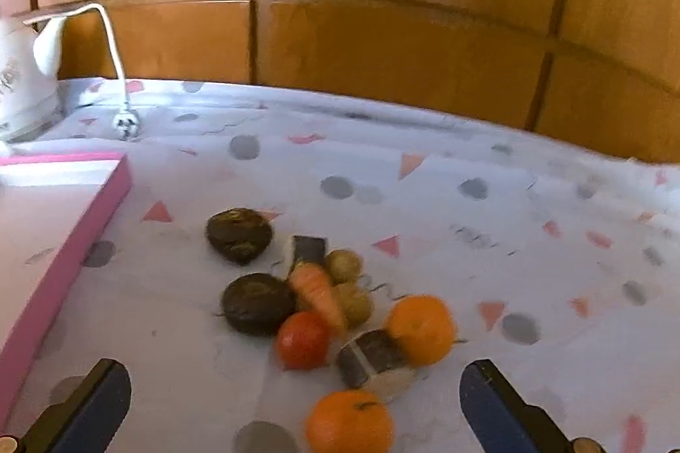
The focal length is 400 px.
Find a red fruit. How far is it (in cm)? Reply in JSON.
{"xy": [304, 335], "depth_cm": 20.5}
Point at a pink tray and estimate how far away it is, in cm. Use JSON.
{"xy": [6, 241], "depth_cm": 26.8}
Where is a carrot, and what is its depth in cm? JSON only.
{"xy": [308, 280], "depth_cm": 23.1}
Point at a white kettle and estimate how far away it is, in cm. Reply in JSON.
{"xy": [6, 97], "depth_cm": 38.4}
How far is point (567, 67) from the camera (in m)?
0.408
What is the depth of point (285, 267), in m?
0.277
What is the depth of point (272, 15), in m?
0.453
